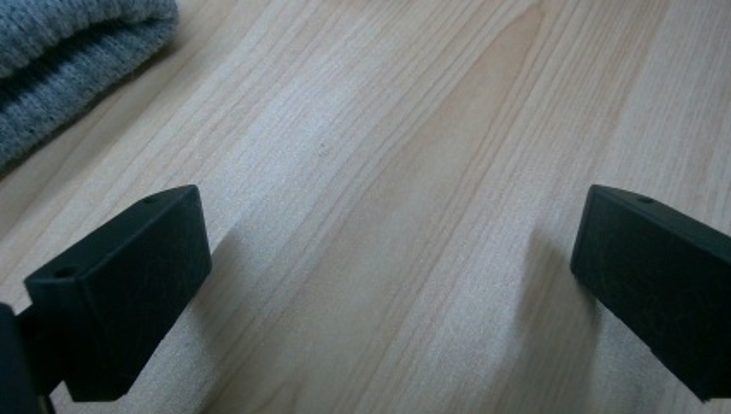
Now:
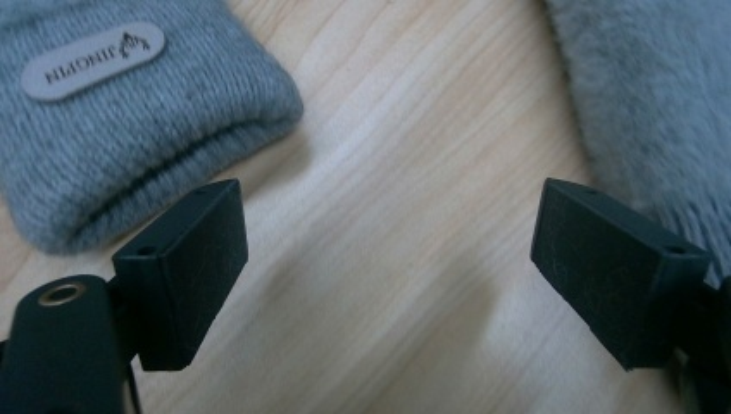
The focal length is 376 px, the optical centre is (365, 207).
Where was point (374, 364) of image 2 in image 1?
[300, 249]
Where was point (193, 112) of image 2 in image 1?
[33, 3]
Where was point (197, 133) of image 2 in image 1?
[47, 32]
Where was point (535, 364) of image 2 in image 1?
[473, 214]
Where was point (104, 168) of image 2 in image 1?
out of view
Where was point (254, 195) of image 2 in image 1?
[144, 113]
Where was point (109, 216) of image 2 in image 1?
out of view
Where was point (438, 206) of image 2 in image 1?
[346, 85]
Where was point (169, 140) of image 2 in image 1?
[10, 38]
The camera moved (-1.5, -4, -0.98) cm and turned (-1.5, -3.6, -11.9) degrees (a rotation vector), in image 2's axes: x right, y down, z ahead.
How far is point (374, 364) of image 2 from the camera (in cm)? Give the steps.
In image 1: (300, 249)
Lens distortion: small
Without the rotation = (300, 249) rotated by (1.5, 3.6, 11.9) degrees = (318, 227)
Shift in y = 227 - 364 = -137 px
Pixels from centre = 227 - 207 = 20 px
Depth = (focal length * move down - pixels from centre * move ahead) / shift = (376 * (-4) - 20 * (-0.98)) / (-137) = (-1504 - (-19.6)) / (-137) = -1484.4 / (-137) = 10.8 cm
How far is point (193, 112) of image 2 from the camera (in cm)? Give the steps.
In image 1: (33, 3)
Lens distortion: small
Without the rotation = (33, 3) rotated by (1.5, 3.6, 11.9) degrees = (115, -60)
Shift in y = -60 - 112 = -172 px
Pixels from centre = -60 - 207 = -267 px
Depth = (focal length * move down - pixels from centre * move ahead) / shift = (376 * (-4) - (-267) * (-0.98)) / (-172) = (-1504 - 261.66) / (-172) = -1765.66 / (-172) = 10.3 cm
